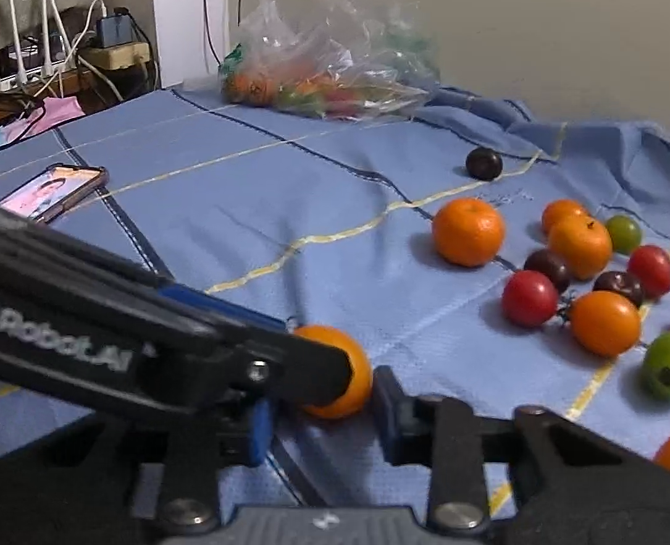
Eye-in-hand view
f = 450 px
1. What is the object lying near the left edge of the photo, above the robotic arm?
A smartphone
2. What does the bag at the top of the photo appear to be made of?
The bag appears to be made of clear, thin plastic.
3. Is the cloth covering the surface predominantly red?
No, it is predominantly blue.
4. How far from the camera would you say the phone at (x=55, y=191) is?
300 mm
